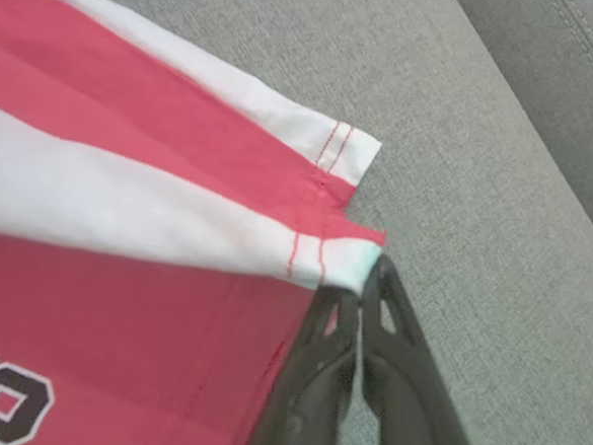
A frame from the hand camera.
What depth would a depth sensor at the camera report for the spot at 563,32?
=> ~313 mm.
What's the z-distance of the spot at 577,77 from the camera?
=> ~314 mm.
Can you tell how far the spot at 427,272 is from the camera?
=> ~187 mm.
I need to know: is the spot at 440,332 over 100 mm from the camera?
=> Yes.
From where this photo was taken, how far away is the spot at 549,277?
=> ~208 mm.
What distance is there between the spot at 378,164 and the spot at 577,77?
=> ~210 mm.
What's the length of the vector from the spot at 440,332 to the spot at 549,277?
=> ~66 mm.
